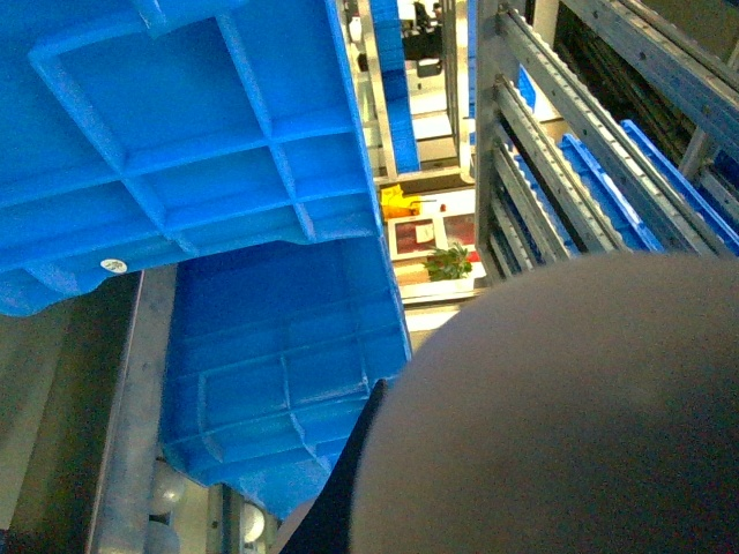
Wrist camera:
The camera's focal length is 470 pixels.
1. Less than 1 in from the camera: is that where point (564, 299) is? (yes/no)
No.
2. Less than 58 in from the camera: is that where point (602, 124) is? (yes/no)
Yes.
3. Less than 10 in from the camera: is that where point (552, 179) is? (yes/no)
No.
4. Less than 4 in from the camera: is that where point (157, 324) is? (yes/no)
No.
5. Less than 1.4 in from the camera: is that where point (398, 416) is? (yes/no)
No.
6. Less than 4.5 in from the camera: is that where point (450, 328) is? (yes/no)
Yes.
